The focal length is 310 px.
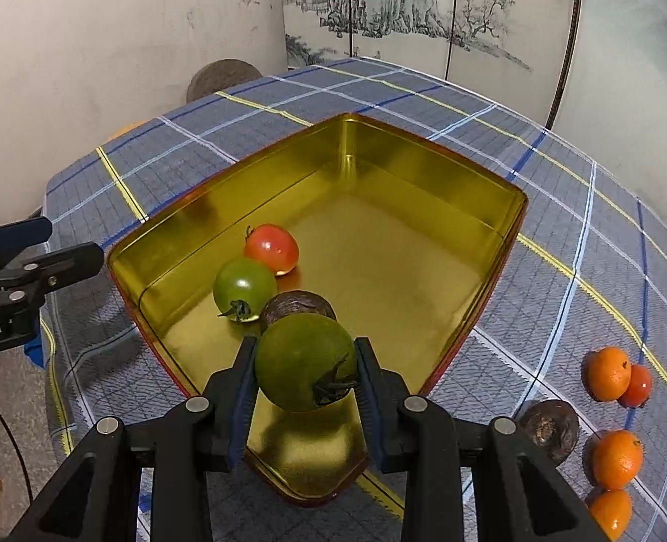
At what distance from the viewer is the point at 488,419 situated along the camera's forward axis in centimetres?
14.4

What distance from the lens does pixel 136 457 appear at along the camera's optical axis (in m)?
0.056

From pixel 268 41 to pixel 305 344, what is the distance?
1.866 meters

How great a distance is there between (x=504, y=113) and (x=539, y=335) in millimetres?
430

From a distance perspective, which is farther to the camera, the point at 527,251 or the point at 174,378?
the point at 527,251

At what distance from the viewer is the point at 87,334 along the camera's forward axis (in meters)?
0.162

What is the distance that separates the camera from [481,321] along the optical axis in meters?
0.183

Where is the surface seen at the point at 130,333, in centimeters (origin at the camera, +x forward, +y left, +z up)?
(16.9, 13.3, -4.3)

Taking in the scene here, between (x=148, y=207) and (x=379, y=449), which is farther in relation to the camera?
(x=148, y=207)

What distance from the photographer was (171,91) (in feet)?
3.990

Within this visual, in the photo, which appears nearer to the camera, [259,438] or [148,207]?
[259,438]

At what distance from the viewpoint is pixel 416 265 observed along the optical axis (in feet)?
0.687

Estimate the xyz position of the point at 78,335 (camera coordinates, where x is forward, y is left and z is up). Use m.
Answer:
(0.159, 0.180, -0.048)

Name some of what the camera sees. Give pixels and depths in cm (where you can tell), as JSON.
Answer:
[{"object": "table", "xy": [556, 237], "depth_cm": 23.5}, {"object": "gold-lined tin", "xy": [433, 167], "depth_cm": 23.7}, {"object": "dark brown fruit", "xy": [550, 429]}, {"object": "small red fruit", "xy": [637, 385]}]

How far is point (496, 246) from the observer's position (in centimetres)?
22.2

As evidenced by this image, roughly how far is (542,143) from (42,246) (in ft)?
2.202

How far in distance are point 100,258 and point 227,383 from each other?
0.108 m

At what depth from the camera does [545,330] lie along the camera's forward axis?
17.8 centimetres
